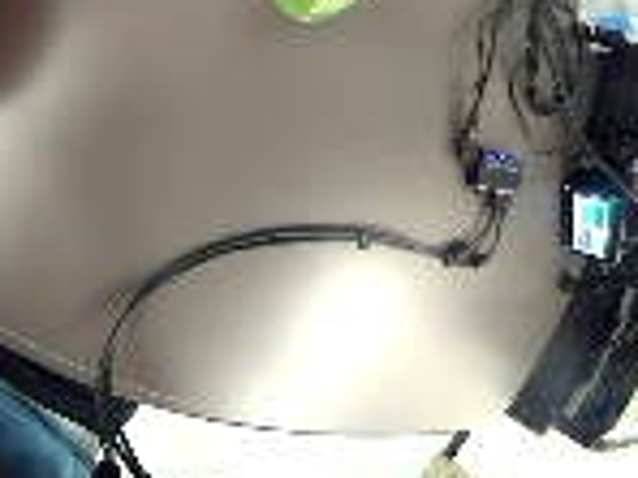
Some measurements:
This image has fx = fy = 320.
In this image, the depth of point x=256, y=264 is roughly 9.9 inches.
The 3D distance between point x=213, y=221 and point x=295, y=381 comes to 7.0 inches.
In camera coordinates, point x=295, y=381 has a depth of 12.1 inches.
In camera coordinates, point x=252, y=148 has a depth of 8.5 inches.
The straight-line distance between point x=62, y=260 and point x=480, y=350 is 19.4 inches.
